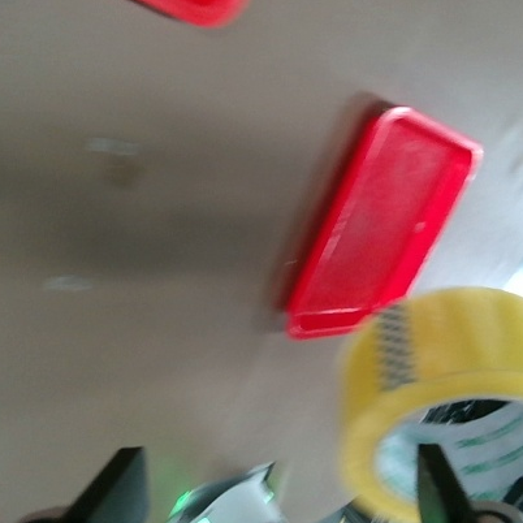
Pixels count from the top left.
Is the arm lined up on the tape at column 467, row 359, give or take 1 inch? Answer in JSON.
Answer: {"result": false}
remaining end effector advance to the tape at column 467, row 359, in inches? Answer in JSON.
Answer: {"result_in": 1.0}
